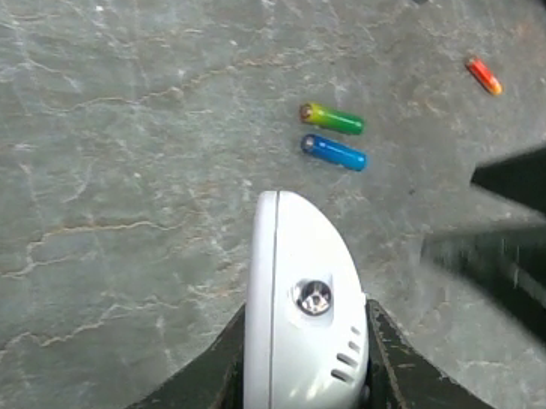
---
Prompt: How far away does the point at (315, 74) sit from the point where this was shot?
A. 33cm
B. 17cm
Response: A. 33cm

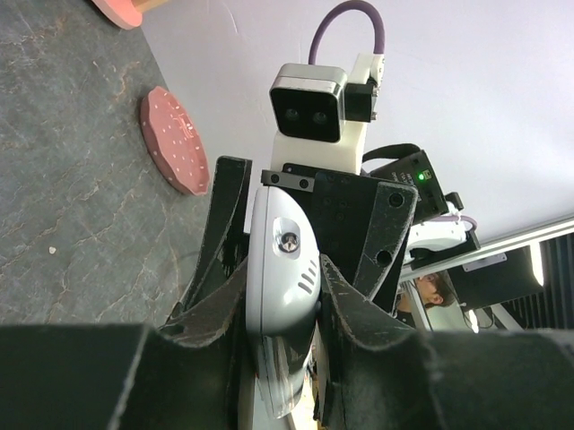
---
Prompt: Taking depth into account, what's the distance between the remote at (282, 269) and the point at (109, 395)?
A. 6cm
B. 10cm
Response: A. 6cm

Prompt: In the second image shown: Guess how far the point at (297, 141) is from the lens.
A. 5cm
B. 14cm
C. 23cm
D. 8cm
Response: C. 23cm

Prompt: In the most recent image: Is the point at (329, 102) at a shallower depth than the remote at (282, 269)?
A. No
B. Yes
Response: A. No

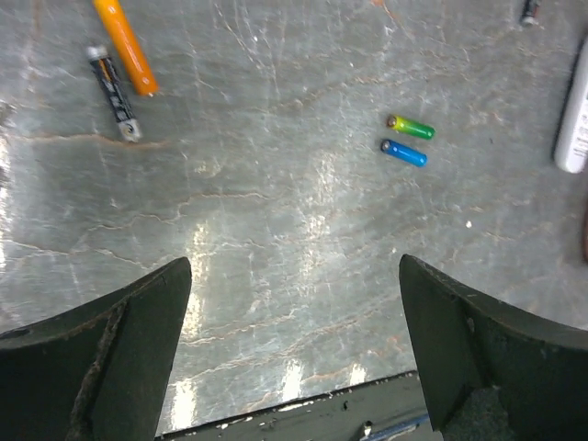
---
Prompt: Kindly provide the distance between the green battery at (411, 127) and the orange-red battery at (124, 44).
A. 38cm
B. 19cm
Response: B. 19cm

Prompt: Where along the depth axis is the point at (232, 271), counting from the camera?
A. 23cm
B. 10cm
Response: A. 23cm

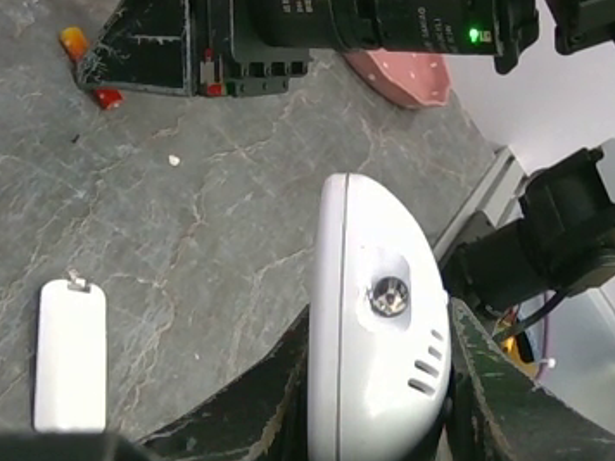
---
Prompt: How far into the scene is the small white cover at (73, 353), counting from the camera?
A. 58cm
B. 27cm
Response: B. 27cm

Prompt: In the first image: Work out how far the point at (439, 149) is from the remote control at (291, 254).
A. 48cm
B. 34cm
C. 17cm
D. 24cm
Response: B. 34cm

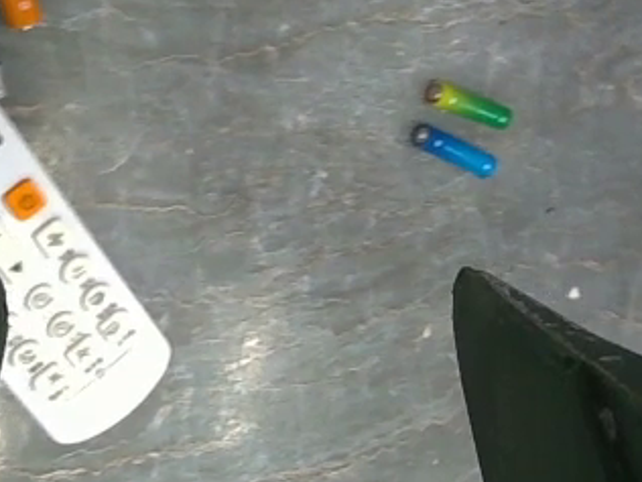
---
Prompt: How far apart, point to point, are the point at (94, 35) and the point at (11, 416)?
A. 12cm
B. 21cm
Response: A. 12cm

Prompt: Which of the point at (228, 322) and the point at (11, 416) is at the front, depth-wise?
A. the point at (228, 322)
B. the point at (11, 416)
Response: B. the point at (11, 416)

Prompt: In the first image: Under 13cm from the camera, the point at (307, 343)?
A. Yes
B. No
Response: A. Yes

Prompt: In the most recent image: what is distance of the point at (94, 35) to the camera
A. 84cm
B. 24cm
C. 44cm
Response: B. 24cm

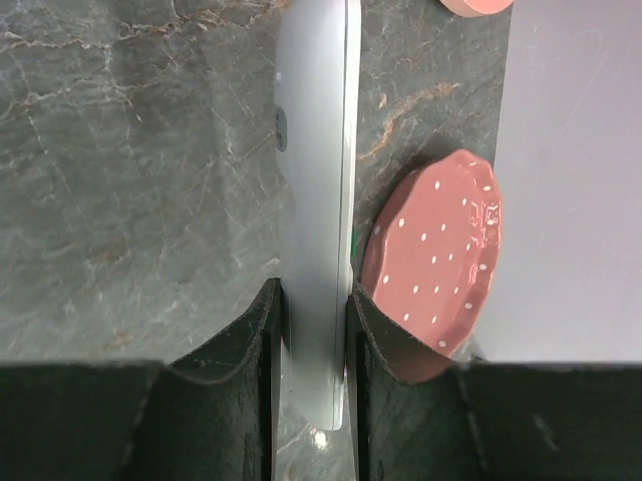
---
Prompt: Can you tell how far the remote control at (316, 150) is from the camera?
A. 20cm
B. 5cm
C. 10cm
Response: C. 10cm

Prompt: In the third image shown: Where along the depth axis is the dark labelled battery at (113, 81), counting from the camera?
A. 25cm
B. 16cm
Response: B. 16cm

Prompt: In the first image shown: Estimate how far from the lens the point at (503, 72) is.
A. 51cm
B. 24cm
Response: A. 51cm

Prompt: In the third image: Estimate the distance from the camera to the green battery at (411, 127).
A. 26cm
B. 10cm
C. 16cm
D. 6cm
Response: A. 26cm

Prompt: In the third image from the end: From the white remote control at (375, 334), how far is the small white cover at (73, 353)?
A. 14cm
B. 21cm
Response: B. 21cm

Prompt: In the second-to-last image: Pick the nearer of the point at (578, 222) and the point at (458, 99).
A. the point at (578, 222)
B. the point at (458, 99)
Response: B. the point at (458, 99)

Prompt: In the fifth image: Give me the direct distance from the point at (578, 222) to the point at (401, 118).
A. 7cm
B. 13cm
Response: B. 13cm

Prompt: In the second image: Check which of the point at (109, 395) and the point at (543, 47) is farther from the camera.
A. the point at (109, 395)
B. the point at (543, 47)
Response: B. the point at (543, 47)

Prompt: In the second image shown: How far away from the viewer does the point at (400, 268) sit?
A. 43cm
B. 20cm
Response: B. 20cm

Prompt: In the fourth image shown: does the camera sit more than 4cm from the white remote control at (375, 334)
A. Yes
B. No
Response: A. Yes

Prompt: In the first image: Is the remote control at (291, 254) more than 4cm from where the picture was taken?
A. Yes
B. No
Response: A. Yes

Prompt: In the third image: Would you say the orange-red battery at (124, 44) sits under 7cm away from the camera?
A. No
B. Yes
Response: A. No

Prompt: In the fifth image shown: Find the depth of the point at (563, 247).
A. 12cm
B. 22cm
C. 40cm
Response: C. 40cm

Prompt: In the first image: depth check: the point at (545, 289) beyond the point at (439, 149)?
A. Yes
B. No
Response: B. No

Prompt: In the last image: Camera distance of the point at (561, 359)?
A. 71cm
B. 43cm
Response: B. 43cm

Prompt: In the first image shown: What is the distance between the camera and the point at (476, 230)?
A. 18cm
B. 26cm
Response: B. 26cm

